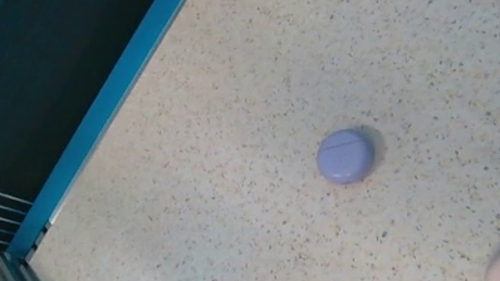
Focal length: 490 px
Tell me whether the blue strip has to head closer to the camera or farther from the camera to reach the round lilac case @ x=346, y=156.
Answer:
closer
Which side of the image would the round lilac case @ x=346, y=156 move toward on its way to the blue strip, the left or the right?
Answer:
left
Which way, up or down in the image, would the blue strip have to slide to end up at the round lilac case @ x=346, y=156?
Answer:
down
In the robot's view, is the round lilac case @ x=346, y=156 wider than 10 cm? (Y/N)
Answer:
N
